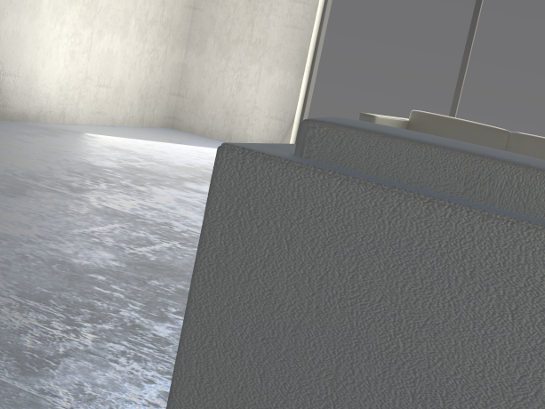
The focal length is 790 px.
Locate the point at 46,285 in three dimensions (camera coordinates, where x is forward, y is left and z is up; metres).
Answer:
(2.21, 0.62, -0.22)

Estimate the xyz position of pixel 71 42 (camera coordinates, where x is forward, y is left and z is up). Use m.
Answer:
(5.79, 1.46, 1.18)

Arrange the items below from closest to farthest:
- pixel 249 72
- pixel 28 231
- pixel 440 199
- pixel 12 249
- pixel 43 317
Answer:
pixel 440 199 → pixel 43 317 → pixel 12 249 → pixel 28 231 → pixel 249 72

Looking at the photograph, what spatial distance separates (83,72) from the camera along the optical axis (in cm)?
598

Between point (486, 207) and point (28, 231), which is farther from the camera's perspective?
point (28, 231)

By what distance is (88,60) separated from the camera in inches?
236

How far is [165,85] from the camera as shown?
699 centimetres

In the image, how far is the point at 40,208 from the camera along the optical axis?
122 inches

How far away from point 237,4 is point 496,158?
241 inches

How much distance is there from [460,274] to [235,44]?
6136 millimetres

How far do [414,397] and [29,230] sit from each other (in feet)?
6.68

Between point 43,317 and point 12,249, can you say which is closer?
point 43,317

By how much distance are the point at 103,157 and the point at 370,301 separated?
3.87 meters

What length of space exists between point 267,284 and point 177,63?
20.4ft

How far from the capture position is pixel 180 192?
4.07 meters

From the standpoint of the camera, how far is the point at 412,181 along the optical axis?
1037 millimetres

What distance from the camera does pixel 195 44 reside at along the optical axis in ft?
23.1

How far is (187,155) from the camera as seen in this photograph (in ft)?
18.4

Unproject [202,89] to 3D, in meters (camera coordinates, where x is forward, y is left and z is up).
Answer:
(7.05, 0.62, 1.03)

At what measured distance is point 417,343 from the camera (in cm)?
98

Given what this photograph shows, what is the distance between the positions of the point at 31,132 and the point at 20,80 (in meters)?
0.51

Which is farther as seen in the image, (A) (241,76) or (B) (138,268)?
(A) (241,76)

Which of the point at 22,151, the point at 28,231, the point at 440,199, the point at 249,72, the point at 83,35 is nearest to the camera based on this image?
the point at 440,199
